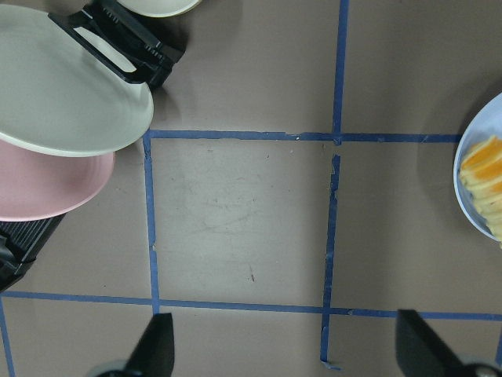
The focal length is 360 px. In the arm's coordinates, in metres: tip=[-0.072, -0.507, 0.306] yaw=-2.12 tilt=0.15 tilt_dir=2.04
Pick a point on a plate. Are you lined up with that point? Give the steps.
Plate: pixel (67, 106)
Spot straight below the gripper: (282, 177)
Gap right in the picture ≈ -0.221 m
Gap up in the picture ≈ 0.091 m
Picture right, in the arm's axes = (cos(yaw), sin(yaw)) = (cos(-2.12), sin(-2.12)) = (-0.522, -0.853)
Picture up, in the arm's axes = (-sin(yaw), cos(yaw)) = (0.853, -0.522)
Move = gap right * picture right + gap up * picture up = -0.221 * (-0.522, -0.853) + 0.091 * (0.853, -0.522) = (0.193, 0.141) m
Target = tip + move = (-0.072, -0.507) + (0.193, 0.141) = (0.121, -0.366) m
Length of the move = sqrt(0.193^2 + 0.141^2) = 0.239 m
Lined up (within 0.02 m)? 0.239 >= 0.02, so no
